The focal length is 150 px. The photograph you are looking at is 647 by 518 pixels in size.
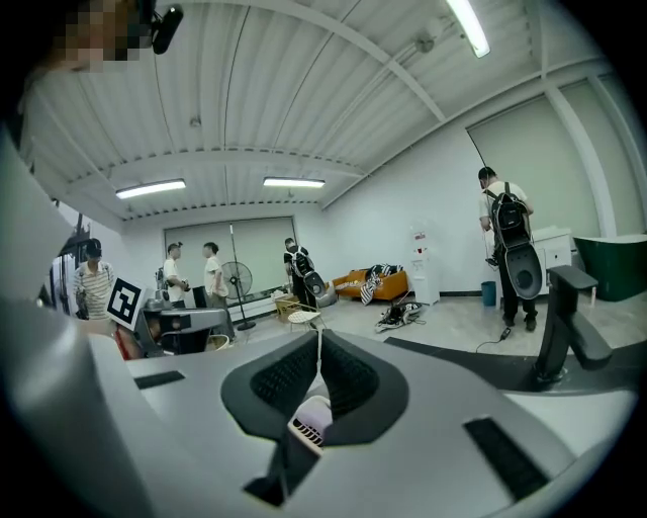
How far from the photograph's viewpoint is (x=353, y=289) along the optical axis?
3339 millimetres

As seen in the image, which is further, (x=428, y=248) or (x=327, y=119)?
(x=428, y=248)

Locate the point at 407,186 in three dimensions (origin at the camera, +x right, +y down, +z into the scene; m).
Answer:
(1.583, -1.336, 2.509)

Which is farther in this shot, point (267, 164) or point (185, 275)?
point (185, 275)

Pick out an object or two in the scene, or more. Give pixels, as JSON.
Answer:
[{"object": "dish", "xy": [311, 419]}]

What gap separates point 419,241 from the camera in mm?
2224

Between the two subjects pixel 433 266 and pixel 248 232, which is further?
pixel 248 232

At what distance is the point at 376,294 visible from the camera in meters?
2.738

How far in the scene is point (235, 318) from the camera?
3.262 meters

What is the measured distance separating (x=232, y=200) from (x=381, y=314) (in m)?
4.054

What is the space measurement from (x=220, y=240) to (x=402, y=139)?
463.8cm

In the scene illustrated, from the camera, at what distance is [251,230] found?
3.918m

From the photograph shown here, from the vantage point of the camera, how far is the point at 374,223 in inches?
132.05

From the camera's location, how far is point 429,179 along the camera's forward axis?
2144 mm

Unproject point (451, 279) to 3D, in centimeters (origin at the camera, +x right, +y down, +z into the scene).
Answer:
(214.4, 37.1, 211.4)

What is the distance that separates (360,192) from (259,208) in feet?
8.887

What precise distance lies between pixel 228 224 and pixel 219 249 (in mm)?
716

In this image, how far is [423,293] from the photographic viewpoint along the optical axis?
87.35 inches
